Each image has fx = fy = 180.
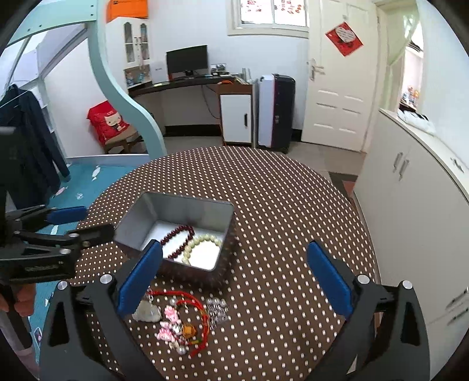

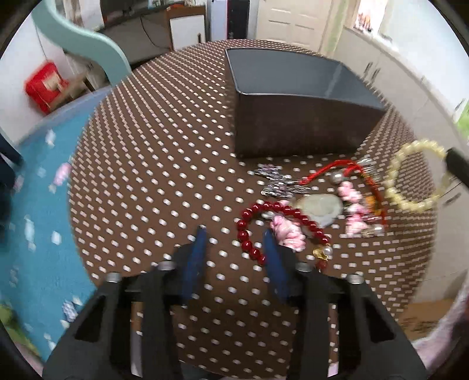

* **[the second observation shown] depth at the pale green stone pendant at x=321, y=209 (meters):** 0.13
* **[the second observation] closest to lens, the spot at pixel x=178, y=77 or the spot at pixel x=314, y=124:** spot at pixel x=314, y=124
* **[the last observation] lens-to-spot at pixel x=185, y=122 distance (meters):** 0.18
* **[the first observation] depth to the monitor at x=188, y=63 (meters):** 1.64
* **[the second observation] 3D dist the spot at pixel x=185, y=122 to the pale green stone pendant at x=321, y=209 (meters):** 0.16
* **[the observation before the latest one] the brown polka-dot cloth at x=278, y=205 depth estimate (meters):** 0.31
